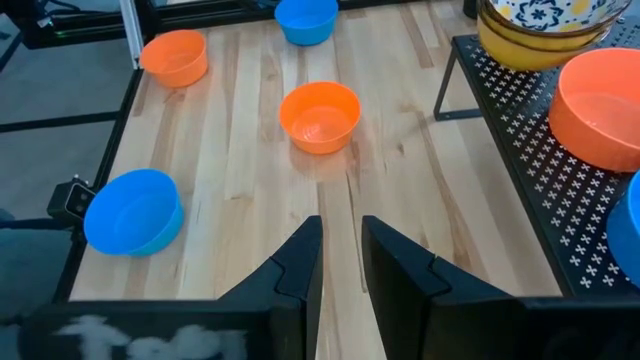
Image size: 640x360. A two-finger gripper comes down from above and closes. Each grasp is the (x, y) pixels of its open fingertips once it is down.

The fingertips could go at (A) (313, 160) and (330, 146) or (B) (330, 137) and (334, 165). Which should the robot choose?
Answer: B

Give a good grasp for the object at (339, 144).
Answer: [[319, 140], [328, 166]]

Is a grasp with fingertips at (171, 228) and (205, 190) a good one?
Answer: No

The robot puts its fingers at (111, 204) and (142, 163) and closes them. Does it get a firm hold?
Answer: No

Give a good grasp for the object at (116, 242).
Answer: [[157, 215], [181, 170]]

